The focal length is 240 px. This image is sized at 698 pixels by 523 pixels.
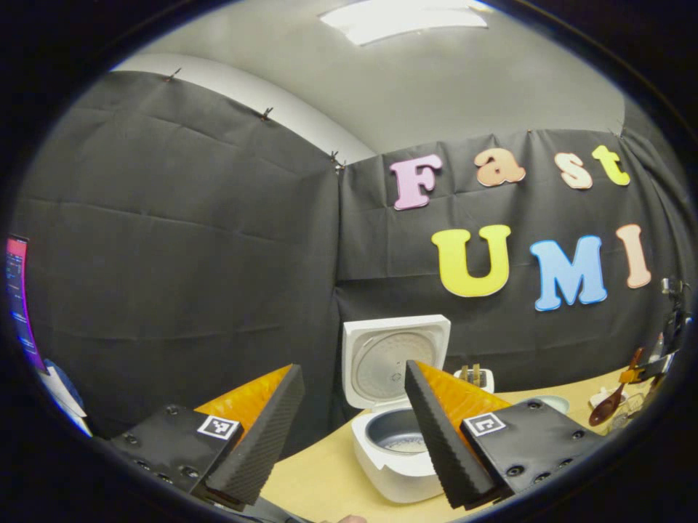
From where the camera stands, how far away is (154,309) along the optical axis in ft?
1.66

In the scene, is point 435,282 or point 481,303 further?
point 435,282

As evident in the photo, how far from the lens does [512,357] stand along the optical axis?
701 millimetres

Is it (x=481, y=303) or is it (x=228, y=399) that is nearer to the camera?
(x=228, y=399)

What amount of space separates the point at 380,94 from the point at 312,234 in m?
2.13

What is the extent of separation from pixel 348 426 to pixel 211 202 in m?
1.00

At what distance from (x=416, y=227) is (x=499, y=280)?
19.50 inches

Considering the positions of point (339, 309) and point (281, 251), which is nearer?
point (281, 251)

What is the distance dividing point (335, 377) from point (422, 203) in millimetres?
1160

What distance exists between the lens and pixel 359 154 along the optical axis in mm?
2847

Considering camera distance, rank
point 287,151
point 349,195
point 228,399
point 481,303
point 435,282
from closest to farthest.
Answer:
point 228,399
point 481,303
point 435,282
point 287,151
point 349,195

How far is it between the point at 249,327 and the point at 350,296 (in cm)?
56.2

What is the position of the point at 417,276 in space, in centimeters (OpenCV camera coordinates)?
(31.5, 7.7, 102.9)

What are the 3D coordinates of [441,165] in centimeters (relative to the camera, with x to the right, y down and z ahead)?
(50.0, -59.0, 108.9)

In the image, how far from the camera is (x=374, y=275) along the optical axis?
1.15 metres

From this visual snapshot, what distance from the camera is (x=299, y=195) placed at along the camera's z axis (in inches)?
45.10

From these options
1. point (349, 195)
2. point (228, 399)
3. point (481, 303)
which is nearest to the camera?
point (228, 399)

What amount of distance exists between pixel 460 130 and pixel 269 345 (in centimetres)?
311.6

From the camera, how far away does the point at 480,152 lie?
0.96 meters

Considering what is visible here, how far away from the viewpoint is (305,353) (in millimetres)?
1018

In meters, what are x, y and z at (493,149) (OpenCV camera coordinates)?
(0.752, -0.666, 0.908)

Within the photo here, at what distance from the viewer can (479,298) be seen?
848 millimetres

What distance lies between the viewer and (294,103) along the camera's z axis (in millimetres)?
1885
